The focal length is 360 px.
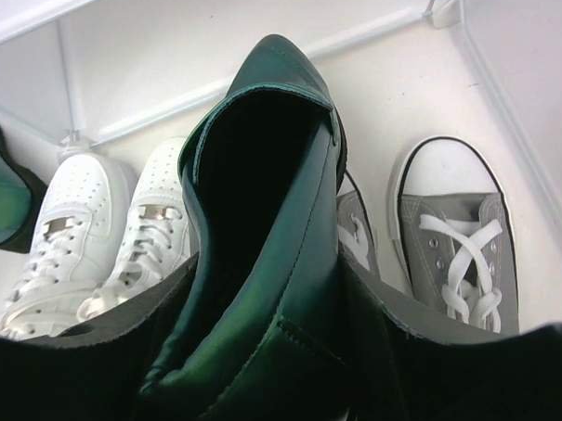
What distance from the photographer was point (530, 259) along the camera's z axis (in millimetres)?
291

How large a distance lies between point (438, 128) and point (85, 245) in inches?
12.67

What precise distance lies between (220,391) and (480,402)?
0.167 ft

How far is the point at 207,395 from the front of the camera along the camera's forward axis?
0.08 m

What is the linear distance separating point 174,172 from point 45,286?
0.425 feet

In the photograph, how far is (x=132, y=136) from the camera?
1.267 ft

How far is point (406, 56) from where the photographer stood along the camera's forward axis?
35.3cm

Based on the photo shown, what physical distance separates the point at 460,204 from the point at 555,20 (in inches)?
8.61

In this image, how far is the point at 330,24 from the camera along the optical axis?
366 mm

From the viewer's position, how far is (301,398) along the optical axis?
0.307 feet

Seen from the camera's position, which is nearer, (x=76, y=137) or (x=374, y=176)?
(x=374, y=176)

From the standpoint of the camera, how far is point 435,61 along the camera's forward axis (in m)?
0.35

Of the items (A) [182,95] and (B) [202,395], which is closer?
(B) [202,395]

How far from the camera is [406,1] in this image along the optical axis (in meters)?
0.35

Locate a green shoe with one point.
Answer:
[269, 220]

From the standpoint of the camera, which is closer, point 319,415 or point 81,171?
point 319,415

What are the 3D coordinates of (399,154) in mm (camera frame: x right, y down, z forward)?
(108, -51, 331)

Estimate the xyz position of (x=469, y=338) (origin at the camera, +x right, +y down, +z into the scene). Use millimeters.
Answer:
(34, 23, 66)
